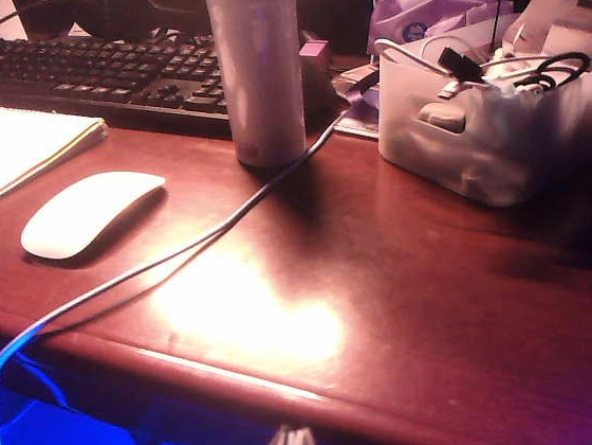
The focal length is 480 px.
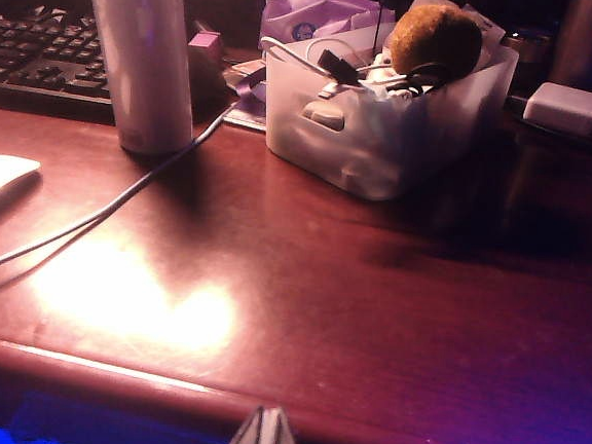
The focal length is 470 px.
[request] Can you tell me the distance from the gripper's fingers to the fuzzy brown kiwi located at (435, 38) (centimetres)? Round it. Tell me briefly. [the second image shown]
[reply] The fingertips are 32 cm from the fuzzy brown kiwi located at (435, 38).
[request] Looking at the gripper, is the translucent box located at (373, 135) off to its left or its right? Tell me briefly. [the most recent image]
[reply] right
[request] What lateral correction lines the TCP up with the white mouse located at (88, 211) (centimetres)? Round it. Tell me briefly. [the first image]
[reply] Probably 18 cm left.
